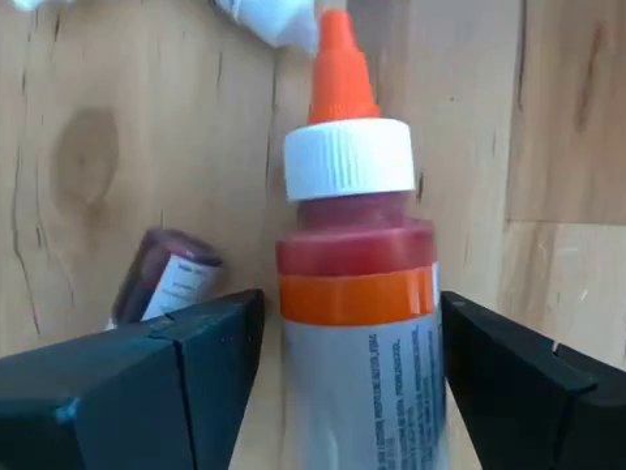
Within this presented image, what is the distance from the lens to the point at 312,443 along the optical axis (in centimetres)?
8.6

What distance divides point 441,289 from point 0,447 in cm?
9.7

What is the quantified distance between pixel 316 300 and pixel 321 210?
1.8 cm

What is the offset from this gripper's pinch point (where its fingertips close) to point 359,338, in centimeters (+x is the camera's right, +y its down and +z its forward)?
(-0.2, 0.1, -2.9)

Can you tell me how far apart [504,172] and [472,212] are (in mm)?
13

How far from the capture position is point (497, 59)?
108 millimetres

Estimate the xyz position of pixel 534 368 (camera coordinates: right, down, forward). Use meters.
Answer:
(0.035, 0.021, 0.066)

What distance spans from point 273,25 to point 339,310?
6.6 centimetres

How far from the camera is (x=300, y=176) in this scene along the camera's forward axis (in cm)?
8.7

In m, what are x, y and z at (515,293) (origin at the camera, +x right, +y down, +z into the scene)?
(0.054, 0.015, 0.112)

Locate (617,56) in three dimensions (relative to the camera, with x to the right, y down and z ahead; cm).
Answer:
(7.8, -4.6, 10.8)

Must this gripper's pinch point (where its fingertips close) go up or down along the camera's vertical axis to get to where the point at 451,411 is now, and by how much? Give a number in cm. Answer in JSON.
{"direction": "down", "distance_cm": 2.9}

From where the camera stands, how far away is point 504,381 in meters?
0.075

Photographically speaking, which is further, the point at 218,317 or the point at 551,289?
the point at 551,289

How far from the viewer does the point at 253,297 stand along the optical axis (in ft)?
0.332

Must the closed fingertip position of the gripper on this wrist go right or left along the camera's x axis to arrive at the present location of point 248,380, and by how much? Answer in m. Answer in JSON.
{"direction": "left", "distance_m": 0.025}

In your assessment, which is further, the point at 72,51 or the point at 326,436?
the point at 72,51

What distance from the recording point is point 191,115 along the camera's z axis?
0.356ft

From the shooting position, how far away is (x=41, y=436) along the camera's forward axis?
0.118 feet

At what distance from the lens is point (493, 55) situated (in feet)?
0.353

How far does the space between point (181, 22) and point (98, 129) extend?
0.035m

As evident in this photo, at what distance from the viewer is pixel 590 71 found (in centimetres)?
10.8

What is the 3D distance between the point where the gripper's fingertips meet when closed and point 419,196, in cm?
3.4

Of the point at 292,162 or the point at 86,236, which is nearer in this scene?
the point at 292,162
